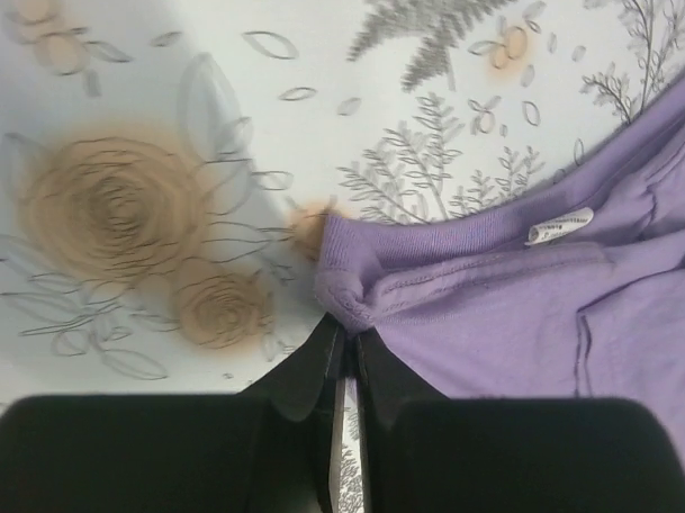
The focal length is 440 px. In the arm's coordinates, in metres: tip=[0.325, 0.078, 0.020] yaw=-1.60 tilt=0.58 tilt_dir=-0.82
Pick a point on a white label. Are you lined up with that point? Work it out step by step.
White label: at (556, 228)
Where the gripper would land: (341, 313)
Error right in the picture ≈ 0.083 m
Error up in the picture ≈ 0.022 m
Picture right, in the arm's axes = (cos(yaw), sin(yaw)) = (cos(-1.60), sin(-1.60)) = (-0.029, -1.000)
Picture up, in the arm's axes = (-sin(yaw), cos(yaw)) = (1.000, -0.029)
Move = error right × picture right + error up × picture up = 0.083 × (-0.029, -1.000) + 0.022 × (1.000, -0.029) = (0.020, -0.084) m
Target = tip + move = (0.325, 0.078) + (0.020, -0.084) = (0.345, -0.006) m
Distance to move = √(0.020² + (-0.084)²) = 0.086 m
Lined up (within 0.02 m)? 0.086 ≥ 0.02, so no
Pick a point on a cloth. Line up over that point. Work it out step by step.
Cloth: at (603, 313)
Where the gripper would land: (341, 313)
Error right in the picture ≈ 0.130 m
Error up in the picture ≈ -0.028 m
Picture right, in the arm's axes = (cos(yaw), sin(yaw)) = (cos(-1.60), sin(-1.60)) = (-0.029, -1.000)
Picture up, in the arm's axes = (-sin(yaw), cos(yaw)) = (1.000, -0.029)
Move = error right × picture right + error up × picture up = 0.130 × (-0.029, -1.000) + (-0.028) × (1.000, -0.029) = (-0.032, -0.129) m
Target = tip + move = (0.325, 0.078) + (-0.032, -0.129) = (0.293, -0.051) m
Distance to move = √((-0.032)² + (-0.129)²) = 0.133 m
Lined up to begin with (within 0.02 m)? 0.133 ≥ 0.02, so no
